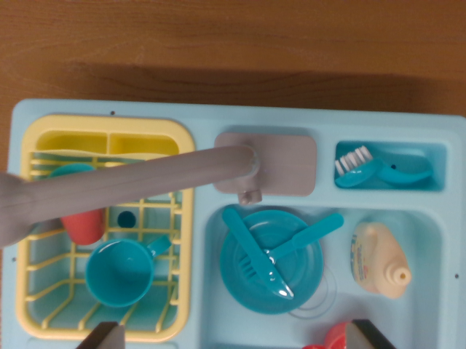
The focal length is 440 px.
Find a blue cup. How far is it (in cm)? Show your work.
Pixel: (120, 265)
Endpoints: (126, 239), (131, 304)
Size in pixels = √((131 − 126)² + (304 − 239)²) = 65 px
True size ≈ 5.7 cm
Depth = focal length × true size ÷ size in pixels = 440 × 5.7 ÷ 65 = 38.6 cm
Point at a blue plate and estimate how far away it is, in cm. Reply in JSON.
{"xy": [272, 227], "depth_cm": 42.4}
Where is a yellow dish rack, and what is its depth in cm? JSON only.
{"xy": [57, 308], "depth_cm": 39.0}
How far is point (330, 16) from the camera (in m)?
0.47
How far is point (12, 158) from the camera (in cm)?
38.2
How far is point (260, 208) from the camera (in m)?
0.43
